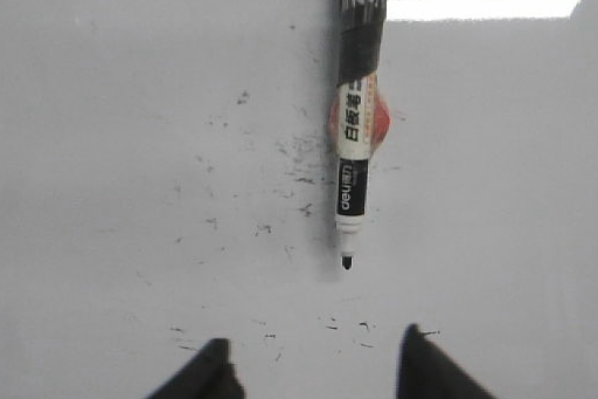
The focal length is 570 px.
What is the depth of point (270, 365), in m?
0.335
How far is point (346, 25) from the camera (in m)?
0.236
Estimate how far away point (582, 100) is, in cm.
28.2
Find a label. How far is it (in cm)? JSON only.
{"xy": [353, 171], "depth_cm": 25.5}
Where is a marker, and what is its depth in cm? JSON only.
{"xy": [353, 133], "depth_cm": 24.9}
